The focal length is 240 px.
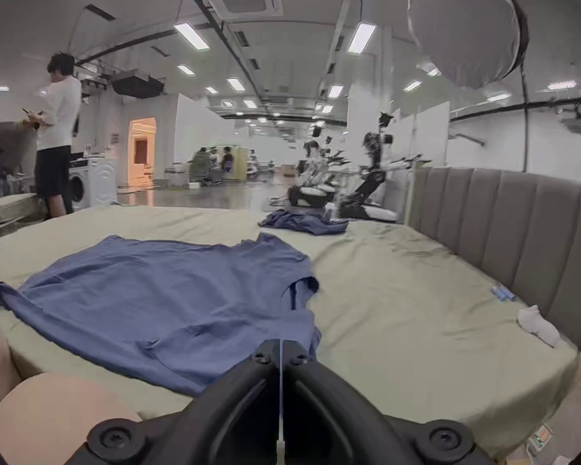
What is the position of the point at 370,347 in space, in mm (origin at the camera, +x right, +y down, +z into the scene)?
(125, 175, 321)

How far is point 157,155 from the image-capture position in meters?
6.61

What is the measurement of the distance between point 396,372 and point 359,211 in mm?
2541

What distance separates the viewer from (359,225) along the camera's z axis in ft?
3.73

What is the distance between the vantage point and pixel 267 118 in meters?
7.67

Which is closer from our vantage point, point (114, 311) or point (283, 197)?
point (114, 311)

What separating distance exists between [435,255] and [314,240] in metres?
0.46

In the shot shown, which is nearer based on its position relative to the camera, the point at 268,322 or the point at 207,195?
the point at 268,322

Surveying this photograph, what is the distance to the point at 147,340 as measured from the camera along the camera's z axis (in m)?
0.27

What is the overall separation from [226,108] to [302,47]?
3.41m

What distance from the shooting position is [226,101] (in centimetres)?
749.8

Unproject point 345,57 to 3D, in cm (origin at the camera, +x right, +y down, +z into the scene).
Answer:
(174.1, -547.2, 596.2)

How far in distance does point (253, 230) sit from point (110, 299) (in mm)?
603

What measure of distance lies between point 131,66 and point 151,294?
29.698 feet

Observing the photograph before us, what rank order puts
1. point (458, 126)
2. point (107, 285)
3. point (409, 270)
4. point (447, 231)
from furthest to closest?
point (458, 126) → point (447, 231) → point (409, 270) → point (107, 285)

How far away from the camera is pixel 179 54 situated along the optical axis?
228.56 inches

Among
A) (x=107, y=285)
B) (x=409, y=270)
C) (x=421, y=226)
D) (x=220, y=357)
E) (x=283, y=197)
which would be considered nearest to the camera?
(x=220, y=357)

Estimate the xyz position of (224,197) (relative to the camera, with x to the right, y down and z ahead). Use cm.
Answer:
(-145.9, -77.5, 504.7)

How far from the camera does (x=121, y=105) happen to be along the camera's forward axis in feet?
19.36

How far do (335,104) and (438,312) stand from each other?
8706 mm

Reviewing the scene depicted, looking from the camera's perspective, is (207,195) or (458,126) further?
(458,126)

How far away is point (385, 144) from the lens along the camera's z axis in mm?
2449

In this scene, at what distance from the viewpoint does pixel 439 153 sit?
244.7 cm
